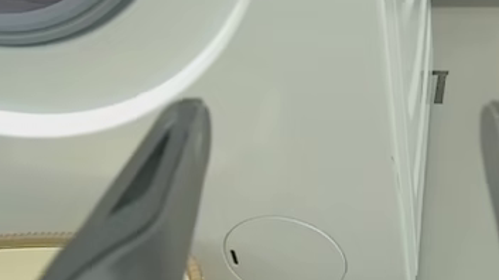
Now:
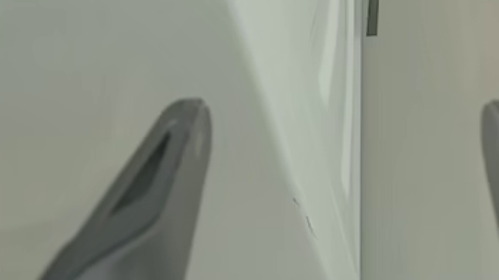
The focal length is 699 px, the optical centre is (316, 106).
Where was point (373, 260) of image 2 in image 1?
[429, 259]
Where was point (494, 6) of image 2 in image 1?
out of view
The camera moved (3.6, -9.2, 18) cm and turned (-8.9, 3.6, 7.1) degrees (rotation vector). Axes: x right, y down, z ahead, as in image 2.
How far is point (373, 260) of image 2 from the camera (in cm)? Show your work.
Match in image 1: (429, 259)
Lens distortion: small
Corrected for the turn = (429, 259) rotated by (8.9, -3.6, -7.1) degrees = (393, 136)
Shift in y = 136 - 260 = -124 px
Pixels from centre = 136 - 106 = 30 px
Depth = (focal length * move down - pixels from centre * move ahead) / shift = (699 * (-9.2) - 30 * 18) / (-124) = (-6430.8 - 540) / (-124) = -6970.8 / (-124) = 56.2 cm
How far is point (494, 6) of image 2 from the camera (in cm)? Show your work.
Match in image 1: out of view, so can't triangulate
Estimated depth ~ 75.9 cm
